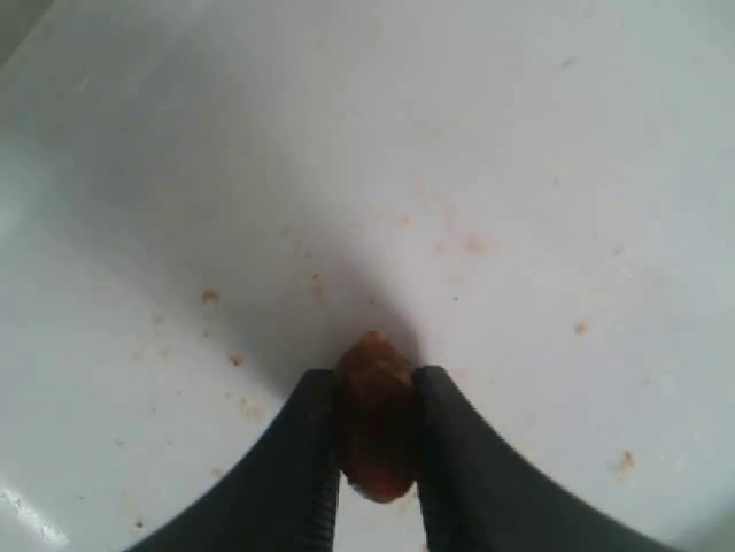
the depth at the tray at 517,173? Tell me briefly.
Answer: About 115 mm from the camera.
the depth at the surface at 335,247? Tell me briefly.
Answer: About 122 mm from the camera.
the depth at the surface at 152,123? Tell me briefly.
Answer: About 122 mm from the camera.
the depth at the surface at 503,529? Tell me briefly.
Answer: About 64 mm from the camera.
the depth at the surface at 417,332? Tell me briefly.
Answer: About 124 mm from the camera.
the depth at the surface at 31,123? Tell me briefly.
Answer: About 122 mm from the camera.
